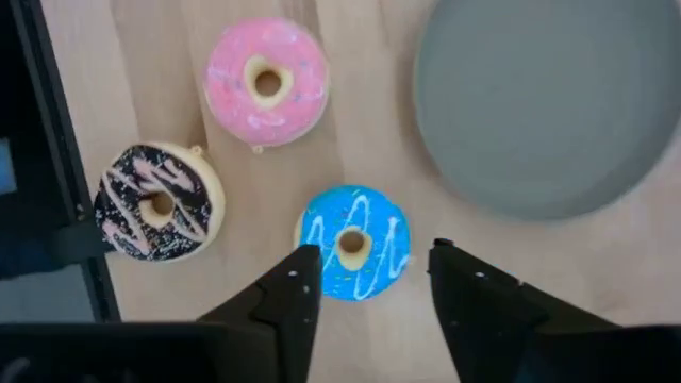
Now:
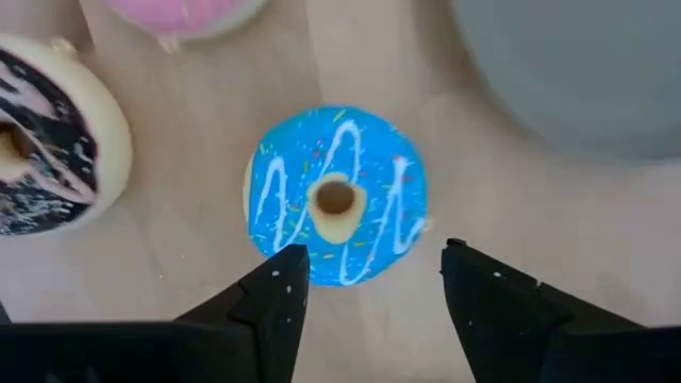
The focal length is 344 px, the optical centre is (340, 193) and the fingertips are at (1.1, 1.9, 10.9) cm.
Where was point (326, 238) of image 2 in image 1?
[346, 267]
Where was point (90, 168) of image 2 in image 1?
[207, 220]
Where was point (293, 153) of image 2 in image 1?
[328, 214]
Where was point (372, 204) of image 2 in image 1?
[375, 245]
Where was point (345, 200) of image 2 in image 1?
[358, 244]
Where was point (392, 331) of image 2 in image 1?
[389, 340]
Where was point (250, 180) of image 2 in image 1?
[300, 230]
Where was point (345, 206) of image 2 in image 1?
[358, 248]
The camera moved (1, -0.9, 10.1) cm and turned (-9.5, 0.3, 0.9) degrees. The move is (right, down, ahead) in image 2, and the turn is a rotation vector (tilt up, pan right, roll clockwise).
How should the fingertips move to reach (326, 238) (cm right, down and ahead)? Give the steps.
Same point in image 1: (346, 267)
Lens distortion: small
With the camera's turn undone = (346, 267) rotated by (9.5, -0.3, -0.9) degrees = (345, 209)
Parallax in y = 209 - 238 = -29 px
Pixels from centre = 209 - 193 = 16 px
Depth = (focal length * move down - pixels from centre * move ahead) / parallax = (344 * (-0.9) - 16 * 10.1) / (-29) = (-309.6 - 161.6) / (-29) = -471.2 / (-29) = 16.2 cm
Right of the camera = (x - centre x) * depth / focal length = (326 - 340) * 16.2 / 344 = -0.7 cm
Down from the camera = (y - centre y) * depth / focal length = (238 - 193) * 16.2 / 344 = 2.1 cm
From the fingertips = (right, down, depth) - fingertips = (-0.7, 2.1, 16.2) - (1.1, 1.9, 10.9) = (-1.8, 0.2, 5.3) cm
Between the fingers? no
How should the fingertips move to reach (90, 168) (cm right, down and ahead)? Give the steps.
Same point in image 1: (207, 220)
Lens distortion: small
With the camera's turn undone = (207, 220) rotated by (9.5, -0.3, -0.9) degrees = (205, 165)
Parallax in x = 205 - 90 = 115 px
Pixels from centre = 205 - 340 = -135 px
Depth = (focal length * move right - pixels from centre * move ahead) / parallax = (344 * 1 - (-135) * 10.1) / 115 = (344 - (-1363.5)) / 115 = 1707.5 / 115 = 14.8 cm
Right of the camera = (x - centre x) * depth / focal length = (90 - 340) * 14.8 / 344 = -10.8 cm
Down from the camera = (y - centre y) * depth / focal length = (168 - 193) * 14.8 / 344 = -1.1 cm
From the fingertips = (right, down, depth) - fingertips = (-10.8, -1.1, 14.8) - (1.1, 1.9, 10.9) = (-11.9, -3.0, 3.9) cm
Between the fingers? no
